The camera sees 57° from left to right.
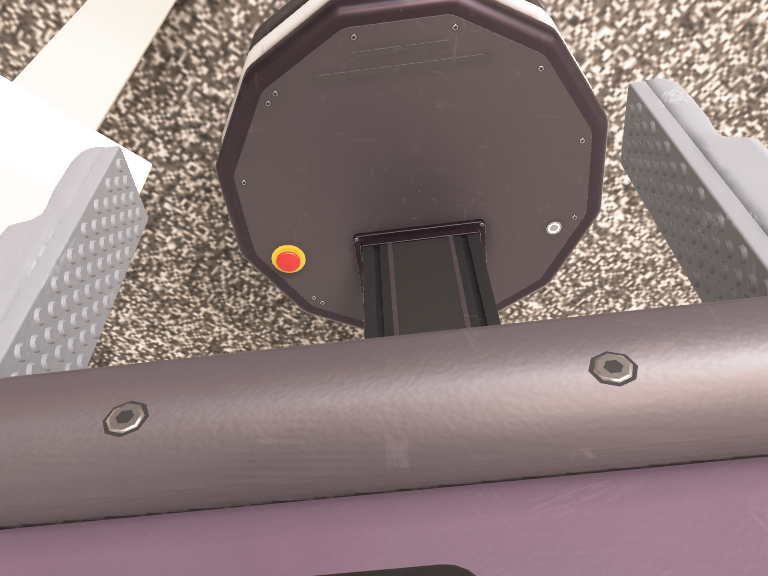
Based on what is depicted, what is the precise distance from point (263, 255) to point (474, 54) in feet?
1.293

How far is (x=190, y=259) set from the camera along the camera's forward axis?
131.7 cm

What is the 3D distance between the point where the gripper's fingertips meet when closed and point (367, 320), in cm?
69.6

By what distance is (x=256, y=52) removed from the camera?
0.902 meters

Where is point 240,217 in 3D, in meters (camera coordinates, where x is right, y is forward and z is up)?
(-0.194, 0.958, 0.095)

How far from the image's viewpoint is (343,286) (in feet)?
3.406

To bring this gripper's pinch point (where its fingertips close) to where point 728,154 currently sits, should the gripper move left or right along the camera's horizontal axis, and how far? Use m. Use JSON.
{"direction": "right", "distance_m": 0.062}

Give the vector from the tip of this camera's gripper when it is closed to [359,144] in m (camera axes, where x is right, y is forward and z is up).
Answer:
(-0.029, 0.736, 0.151)

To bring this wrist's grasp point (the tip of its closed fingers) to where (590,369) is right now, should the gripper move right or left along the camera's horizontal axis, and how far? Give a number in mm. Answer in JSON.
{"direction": "right", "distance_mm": 23}

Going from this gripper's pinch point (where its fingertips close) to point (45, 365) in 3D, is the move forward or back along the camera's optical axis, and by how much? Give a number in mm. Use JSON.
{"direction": "back", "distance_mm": 45}

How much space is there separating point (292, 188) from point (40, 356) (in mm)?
832

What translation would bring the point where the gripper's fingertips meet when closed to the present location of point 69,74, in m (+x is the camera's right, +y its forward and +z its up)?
(-0.232, 0.367, 0.128)

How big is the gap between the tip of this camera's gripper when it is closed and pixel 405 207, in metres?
0.801

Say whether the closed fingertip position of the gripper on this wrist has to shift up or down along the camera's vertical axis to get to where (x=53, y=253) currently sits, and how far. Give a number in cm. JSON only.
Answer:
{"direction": "down", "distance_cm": 2.4}

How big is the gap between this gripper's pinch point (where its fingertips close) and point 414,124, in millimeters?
743

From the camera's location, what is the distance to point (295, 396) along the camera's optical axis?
0.242 ft

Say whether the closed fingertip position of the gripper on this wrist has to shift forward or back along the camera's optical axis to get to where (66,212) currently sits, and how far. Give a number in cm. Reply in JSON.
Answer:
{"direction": "back", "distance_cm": 2.5}

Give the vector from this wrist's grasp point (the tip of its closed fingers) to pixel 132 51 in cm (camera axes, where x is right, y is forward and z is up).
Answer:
(-21.4, 44.9, 17.3)

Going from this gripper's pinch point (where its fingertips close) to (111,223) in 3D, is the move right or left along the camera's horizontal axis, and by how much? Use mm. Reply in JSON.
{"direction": "left", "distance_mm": 55}

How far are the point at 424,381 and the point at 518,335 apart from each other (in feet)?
0.039
